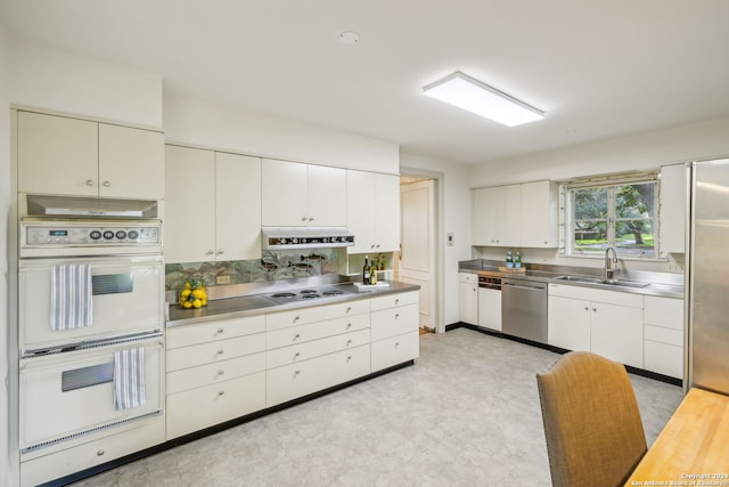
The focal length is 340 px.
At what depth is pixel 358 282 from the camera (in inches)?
161

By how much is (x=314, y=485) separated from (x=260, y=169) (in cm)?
246

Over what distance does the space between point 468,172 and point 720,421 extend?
4761 mm

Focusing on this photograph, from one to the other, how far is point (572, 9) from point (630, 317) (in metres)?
3.26

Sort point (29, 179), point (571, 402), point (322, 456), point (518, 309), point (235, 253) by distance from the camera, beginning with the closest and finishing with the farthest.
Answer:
point (571, 402), point (29, 179), point (322, 456), point (235, 253), point (518, 309)

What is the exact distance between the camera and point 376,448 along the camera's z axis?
2.42m

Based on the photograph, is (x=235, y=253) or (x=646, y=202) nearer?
(x=235, y=253)

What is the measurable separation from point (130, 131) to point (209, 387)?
1.87 m

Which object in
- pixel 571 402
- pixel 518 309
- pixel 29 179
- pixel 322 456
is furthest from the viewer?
pixel 518 309

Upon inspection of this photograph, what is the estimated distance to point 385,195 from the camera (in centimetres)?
400

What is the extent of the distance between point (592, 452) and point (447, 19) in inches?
77.9

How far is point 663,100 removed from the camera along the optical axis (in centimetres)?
283

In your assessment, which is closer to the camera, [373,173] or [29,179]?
[29,179]

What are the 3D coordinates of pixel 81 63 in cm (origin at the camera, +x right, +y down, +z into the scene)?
(-176, -112, 212)

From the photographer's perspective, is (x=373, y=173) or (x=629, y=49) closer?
(x=629, y=49)

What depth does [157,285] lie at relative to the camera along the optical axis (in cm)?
229

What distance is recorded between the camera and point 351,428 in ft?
8.75

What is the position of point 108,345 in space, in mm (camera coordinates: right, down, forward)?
(-1597, 633, 2127)

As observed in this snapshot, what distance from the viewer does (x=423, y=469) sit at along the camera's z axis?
2209mm

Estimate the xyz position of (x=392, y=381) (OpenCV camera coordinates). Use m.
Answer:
(0.29, 1.42, 3.51)

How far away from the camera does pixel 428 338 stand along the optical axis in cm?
490

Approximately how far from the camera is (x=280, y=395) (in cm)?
289

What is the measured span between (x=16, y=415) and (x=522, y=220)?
536 centimetres
